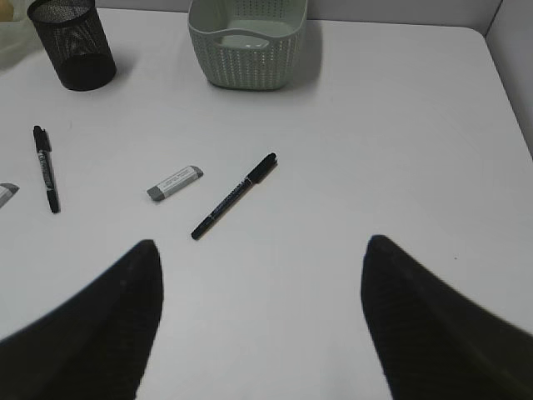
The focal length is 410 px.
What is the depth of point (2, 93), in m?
0.557
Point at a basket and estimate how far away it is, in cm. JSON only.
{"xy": [272, 28], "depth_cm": 65.4}
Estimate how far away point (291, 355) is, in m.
0.345
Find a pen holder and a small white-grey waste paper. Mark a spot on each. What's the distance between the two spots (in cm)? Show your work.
Pen holder: at (69, 28), depth: about 49.5 cm
Small white-grey waste paper: at (189, 174), depth: about 45.5 cm
Difference in the image plane: about 23.2 cm
Depth difference = 49.5 - 45.5 = 4.0 cm
Total distance = sqrt(difference in the image plane^2 + depth difference^2) = sqrt(23.2^2 + 4.0^2) = 23.5 cm
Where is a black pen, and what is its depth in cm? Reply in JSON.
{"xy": [265, 166], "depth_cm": 46.4}
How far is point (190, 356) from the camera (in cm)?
34.6
